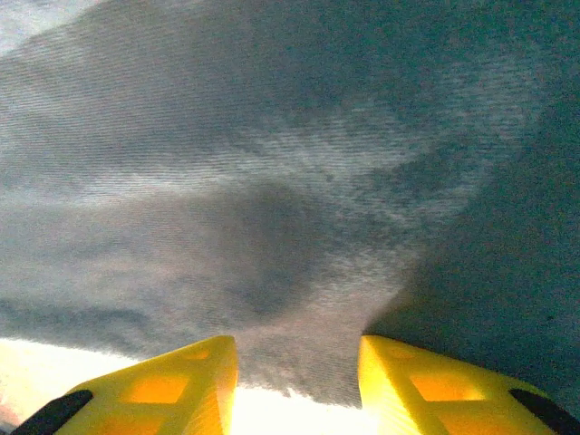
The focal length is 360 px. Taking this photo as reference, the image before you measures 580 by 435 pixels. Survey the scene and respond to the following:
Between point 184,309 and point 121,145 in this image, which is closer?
point 121,145

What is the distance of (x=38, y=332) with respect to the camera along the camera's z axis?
0.17m

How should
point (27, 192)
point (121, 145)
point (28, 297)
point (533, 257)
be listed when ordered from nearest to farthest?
point (533, 257) → point (121, 145) → point (27, 192) → point (28, 297)

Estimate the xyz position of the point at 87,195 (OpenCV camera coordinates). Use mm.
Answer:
(-63, -8, 109)

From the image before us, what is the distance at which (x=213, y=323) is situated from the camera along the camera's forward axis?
0.12 metres

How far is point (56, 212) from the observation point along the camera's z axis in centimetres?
12.1

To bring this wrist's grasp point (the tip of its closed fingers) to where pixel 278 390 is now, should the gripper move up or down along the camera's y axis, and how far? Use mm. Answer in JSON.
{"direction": "down", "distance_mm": 26}

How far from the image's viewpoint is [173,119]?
0.08 metres

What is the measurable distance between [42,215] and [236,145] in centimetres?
9.1

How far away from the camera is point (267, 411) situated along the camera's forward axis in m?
0.14

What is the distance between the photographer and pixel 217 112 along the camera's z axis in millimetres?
75

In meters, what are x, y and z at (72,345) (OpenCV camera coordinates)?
(-0.101, 0.058, 0.162)

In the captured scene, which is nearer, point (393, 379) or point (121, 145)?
point (393, 379)

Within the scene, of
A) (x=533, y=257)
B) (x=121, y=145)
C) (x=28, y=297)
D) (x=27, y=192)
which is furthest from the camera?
(x=28, y=297)

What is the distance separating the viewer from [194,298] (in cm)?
11.6

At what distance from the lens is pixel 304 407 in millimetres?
127

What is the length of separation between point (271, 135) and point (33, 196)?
0.318 feet

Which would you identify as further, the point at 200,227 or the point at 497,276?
the point at 200,227

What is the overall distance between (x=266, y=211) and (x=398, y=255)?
0.104 ft

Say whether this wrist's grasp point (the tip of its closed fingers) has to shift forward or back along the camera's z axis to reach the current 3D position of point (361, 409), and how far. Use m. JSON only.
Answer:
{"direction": "forward", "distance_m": 0.021}

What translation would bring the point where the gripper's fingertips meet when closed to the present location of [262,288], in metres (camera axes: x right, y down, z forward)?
(-0.010, -0.015, 0.008)

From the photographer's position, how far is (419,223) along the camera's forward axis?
0.234 feet

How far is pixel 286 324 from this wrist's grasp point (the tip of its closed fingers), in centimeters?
1.3

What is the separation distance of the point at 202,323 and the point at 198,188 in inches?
2.18

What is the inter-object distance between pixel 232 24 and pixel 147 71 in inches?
0.96

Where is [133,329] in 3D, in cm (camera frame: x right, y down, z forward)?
(-6.5, 4.5, 14.6)
